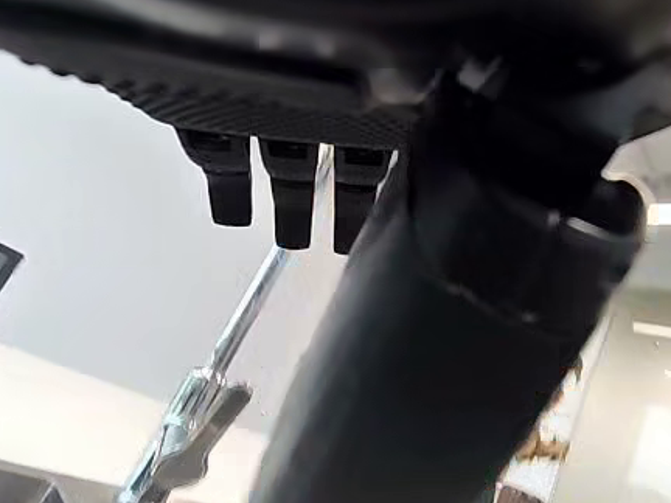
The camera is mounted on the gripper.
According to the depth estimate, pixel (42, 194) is 136.1 cm from the camera.
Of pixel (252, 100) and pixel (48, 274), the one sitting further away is pixel (48, 274).
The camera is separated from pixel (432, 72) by 5.3 cm.
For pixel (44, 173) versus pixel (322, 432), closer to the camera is pixel (322, 432).
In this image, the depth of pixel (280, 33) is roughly 5.1 cm.
